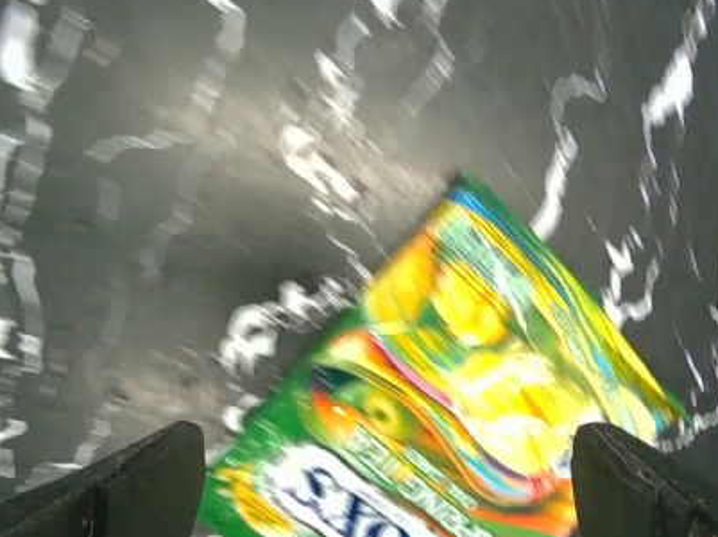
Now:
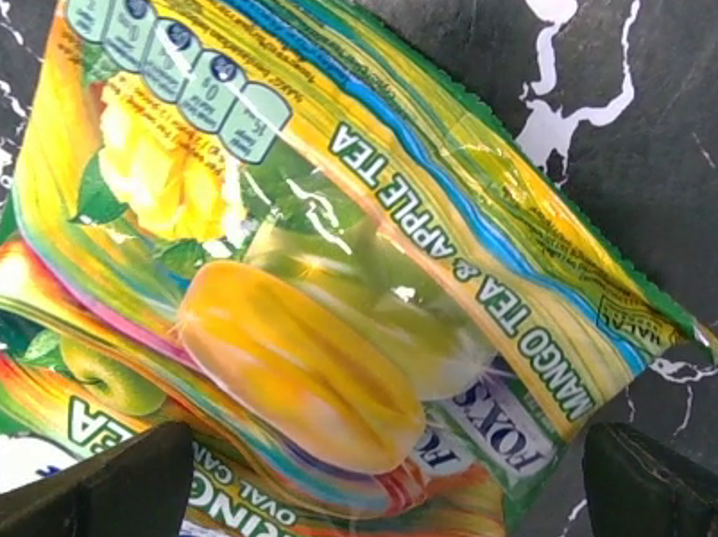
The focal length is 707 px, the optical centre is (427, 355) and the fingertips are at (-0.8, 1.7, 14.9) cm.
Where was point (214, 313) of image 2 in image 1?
[476, 379]
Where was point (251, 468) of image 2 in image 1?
[458, 471]
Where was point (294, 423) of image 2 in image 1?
[496, 442]
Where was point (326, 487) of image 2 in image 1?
[501, 483]
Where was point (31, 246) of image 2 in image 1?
[373, 334]
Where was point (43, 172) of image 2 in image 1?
[390, 299]
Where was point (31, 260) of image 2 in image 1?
[370, 342]
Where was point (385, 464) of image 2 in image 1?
[537, 469]
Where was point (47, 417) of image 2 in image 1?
[338, 435]
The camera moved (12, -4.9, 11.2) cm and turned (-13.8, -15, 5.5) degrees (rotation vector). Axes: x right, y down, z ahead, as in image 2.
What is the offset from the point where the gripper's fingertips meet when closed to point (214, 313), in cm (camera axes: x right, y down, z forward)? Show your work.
Match in image 1: (476, 379)
Lens distortion: small
With the camera's turn undone = (476, 379) rotated by (13.8, 15, -5.5) degrees = (668, 188)
Disparity in x = 668 - 214 = 454 px
Pixels from centre = 668 - 427 = 241 px
Depth = (focal length × move right - pixels from centre × move ahead) / disparity = (707 × 12 - 241 × 11.2) / 454 = (8484 - 2699.2) / 454 = 5784.8 / 454 = 12.7 cm
Right of the camera = (x - centre x) × depth / focal length = (214 - 427) × 12.7 / 707 = -3.8 cm
Down from the camera = (y - centre y) × depth / focal length = (313 - 355) × 12.7 / 707 = -0.8 cm
Offset = (right, down, depth) - fingertips = (-3.8, -0.8, 12.7) - (-0.8, 1.7, 14.9) = (-3.0, -2.5, -2.2) cm
Would closing now pinch that exact spot? no
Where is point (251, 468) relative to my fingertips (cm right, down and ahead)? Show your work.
Match in image 1: (458, 471)
Lens distortion: small
With the camera's turn undone = (458, 471) rotated by (13.8, 15, -5.5) degrees = (653, 287)
Disparity in x = 653 - 251 = 402 px
Pixels from centre = 653 - 427 = 226 px
Depth = (focal length × move right - pixels from centre × move ahead) / disparity = (707 × 12 - 226 × 11.2) / 402 = (8484 - 2531.2) / 402 = 5952.8 / 402 = 14.8 cm
Right of the camera = (x - centre x) × depth / focal length = (251 - 427) × 14.8 / 707 = -3.7 cm
Down from the camera = (y - centre y) × depth / focal length = (468 - 355) × 14.8 / 707 = 2.4 cm
Offset = (right, down, depth) - fingertips = (-3.7, 2.4, 14.8) - (-0.8, 1.7, 14.9) = (-2.9, 0.7, -0.1) cm
Would closing now pinch that exact spot? maybe
